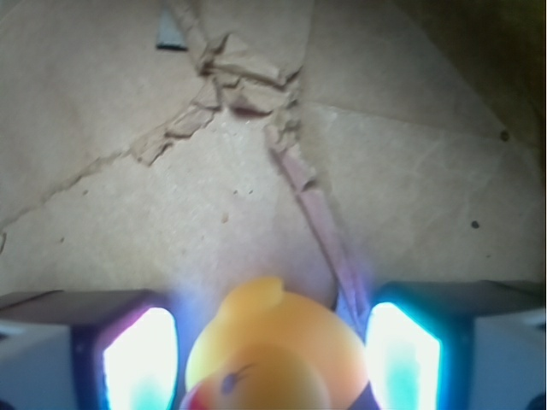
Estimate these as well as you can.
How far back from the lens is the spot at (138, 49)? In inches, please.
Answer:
approx. 2.7 in
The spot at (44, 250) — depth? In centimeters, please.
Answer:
approx. 6.3 cm
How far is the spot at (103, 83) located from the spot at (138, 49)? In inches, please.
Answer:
approx. 0.5 in
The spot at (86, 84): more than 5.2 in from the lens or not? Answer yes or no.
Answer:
no
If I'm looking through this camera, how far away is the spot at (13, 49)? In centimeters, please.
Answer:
approx. 6.8 cm
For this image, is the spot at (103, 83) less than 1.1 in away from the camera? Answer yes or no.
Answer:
no
